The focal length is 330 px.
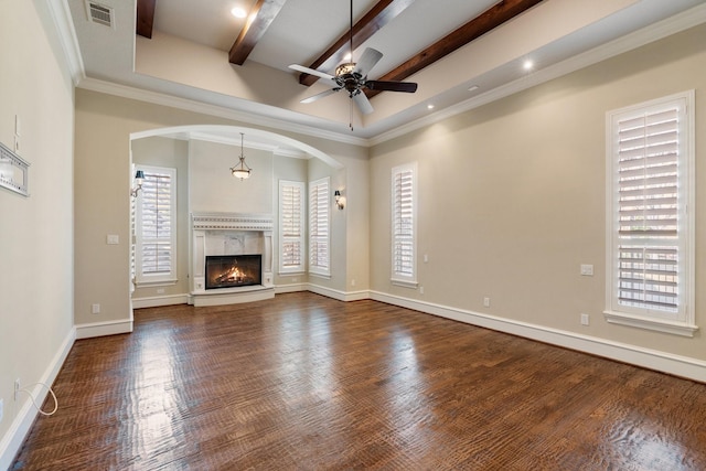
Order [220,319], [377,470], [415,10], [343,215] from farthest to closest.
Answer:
[343,215], [220,319], [415,10], [377,470]

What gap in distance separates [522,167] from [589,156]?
80 centimetres

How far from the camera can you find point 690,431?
2320 mm

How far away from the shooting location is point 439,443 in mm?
2188

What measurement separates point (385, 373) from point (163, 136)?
6095 mm

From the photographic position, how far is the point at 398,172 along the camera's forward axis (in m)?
6.42

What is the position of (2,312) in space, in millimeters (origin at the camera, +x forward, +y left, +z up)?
(1899, 1996, -440)

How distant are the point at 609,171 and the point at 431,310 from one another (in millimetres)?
3248

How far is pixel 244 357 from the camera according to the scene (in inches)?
148

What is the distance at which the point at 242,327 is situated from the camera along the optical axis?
16.5ft

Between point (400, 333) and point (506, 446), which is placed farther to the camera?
point (400, 333)

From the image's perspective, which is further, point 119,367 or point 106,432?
point 119,367

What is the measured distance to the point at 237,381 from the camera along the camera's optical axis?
10.3 ft

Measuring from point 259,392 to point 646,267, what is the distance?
3.99 meters

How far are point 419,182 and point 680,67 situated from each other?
346 cm

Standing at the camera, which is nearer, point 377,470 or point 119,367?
point 377,470

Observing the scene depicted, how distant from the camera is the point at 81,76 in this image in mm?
4191

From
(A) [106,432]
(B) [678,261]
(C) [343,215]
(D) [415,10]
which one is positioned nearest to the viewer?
(A) [106,432]

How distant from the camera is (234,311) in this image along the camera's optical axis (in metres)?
6.05

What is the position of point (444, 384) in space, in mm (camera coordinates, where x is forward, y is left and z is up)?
(3061, -836, -1367)

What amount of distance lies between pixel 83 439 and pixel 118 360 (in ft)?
5.33

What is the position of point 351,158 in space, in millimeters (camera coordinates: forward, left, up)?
(6961, 35, 1613)

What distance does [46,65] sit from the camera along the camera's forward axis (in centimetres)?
285
